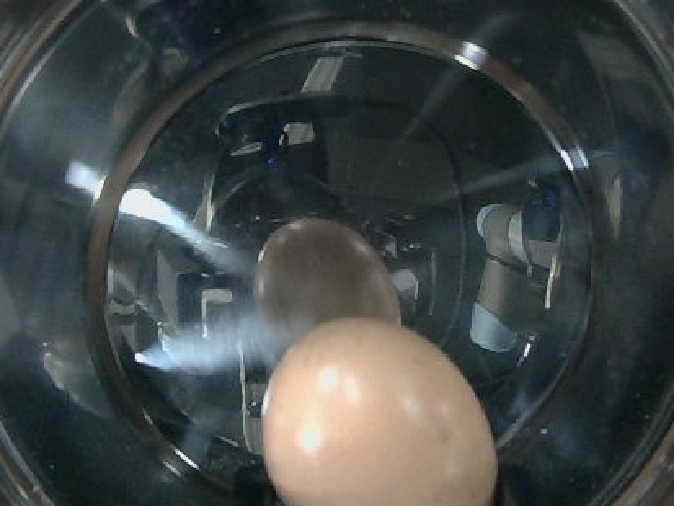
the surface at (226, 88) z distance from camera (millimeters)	189
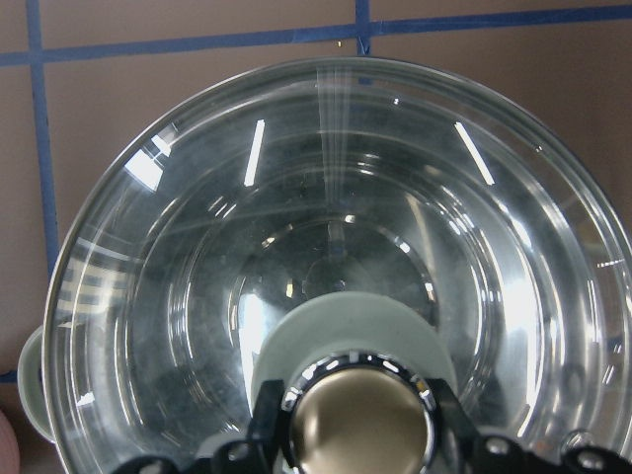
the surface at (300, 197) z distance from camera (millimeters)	274
